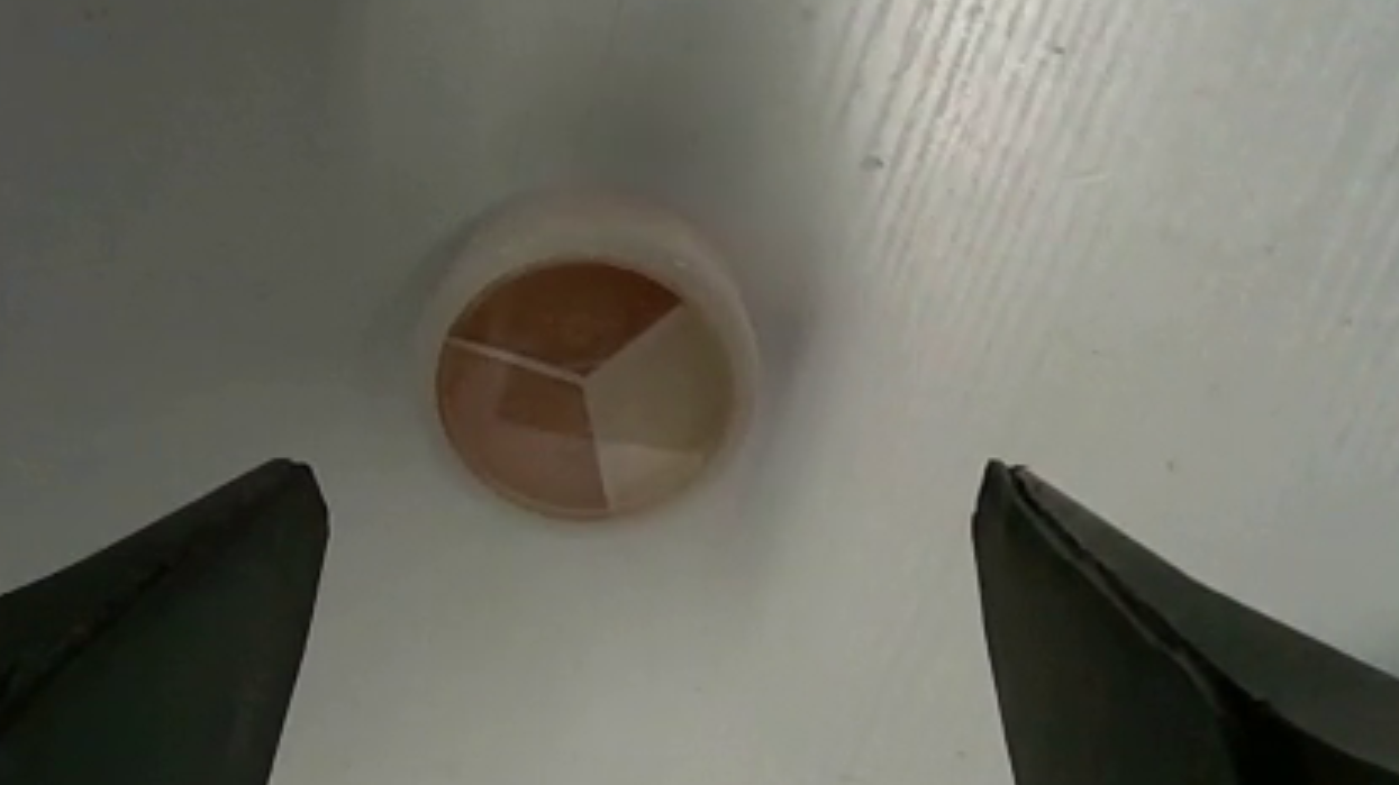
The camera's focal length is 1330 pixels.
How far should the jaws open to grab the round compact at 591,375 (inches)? 1.8 inches
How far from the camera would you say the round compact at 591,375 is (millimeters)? 187 millimeters
